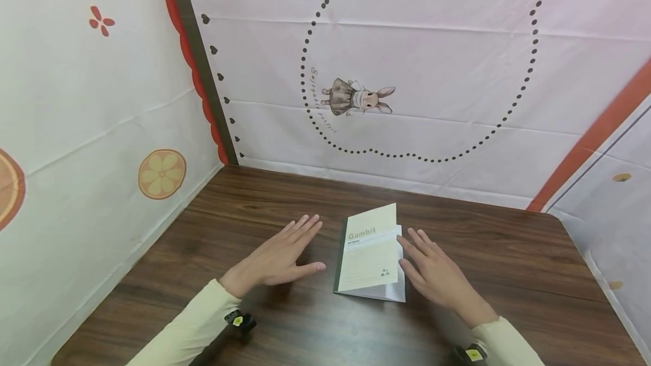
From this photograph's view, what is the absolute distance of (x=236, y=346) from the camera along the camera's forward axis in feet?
1.454

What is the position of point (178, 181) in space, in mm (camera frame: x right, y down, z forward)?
(-365, -3, 651)

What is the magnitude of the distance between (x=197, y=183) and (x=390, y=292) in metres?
0.587

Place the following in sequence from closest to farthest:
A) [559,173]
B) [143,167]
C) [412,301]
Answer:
1. [412,301]
2. [143,167]
3. [559,173]

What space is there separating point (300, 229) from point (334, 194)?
0.811 feet

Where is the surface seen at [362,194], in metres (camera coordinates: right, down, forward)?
(0.109, 0.037, 0.740)

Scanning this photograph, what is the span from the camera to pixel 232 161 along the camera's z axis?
2.722ft

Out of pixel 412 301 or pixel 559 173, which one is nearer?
pixel 412 301

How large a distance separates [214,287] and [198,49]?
55.8 cm

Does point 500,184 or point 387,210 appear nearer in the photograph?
point 387,210

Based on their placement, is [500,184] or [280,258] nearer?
[280,258]

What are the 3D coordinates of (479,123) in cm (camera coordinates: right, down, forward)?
(36.3, -15.7, 59.2)

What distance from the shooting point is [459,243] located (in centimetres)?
60.8

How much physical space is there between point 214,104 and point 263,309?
1.843 ft

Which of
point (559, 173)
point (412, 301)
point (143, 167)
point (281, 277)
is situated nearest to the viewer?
point (281, 277)

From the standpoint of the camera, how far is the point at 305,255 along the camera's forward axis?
570 mm

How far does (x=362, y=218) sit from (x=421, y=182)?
0.239m

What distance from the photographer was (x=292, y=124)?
0.685m

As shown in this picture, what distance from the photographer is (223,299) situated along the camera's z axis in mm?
383

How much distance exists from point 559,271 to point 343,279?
18.59 inches

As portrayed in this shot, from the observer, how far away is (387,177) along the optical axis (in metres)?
0.741

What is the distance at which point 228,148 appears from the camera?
0.790 meters

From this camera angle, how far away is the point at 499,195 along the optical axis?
681 millimetres
